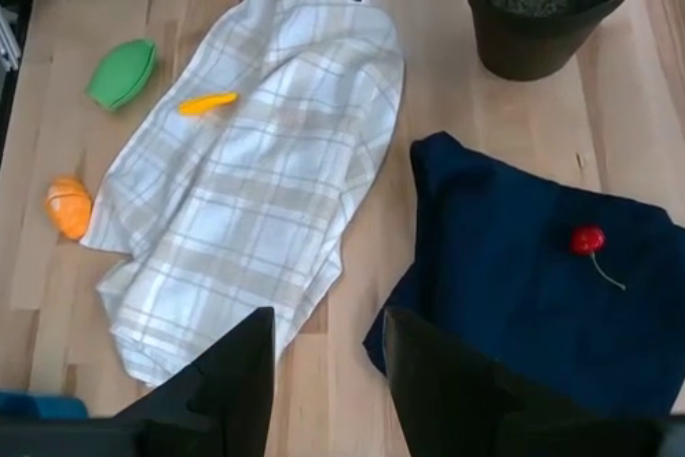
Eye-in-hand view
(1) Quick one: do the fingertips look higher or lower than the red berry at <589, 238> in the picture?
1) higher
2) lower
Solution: 2) lower
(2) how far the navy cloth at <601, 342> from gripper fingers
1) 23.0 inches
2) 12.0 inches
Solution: 2) 12.0 inches
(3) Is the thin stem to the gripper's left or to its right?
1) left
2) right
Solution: 2) right
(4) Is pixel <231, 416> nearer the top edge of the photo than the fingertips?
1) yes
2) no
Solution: 2) no
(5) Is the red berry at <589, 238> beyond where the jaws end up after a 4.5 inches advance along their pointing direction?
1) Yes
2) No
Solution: 1) Yes
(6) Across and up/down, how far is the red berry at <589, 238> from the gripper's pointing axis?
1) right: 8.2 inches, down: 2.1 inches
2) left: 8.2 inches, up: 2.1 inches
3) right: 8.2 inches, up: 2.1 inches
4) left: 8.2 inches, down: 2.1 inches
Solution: 1) right: 8.2 inches, down: 2.1 inches
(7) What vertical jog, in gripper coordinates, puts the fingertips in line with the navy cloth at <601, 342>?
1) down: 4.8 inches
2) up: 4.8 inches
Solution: 1) down: 4.8 inches
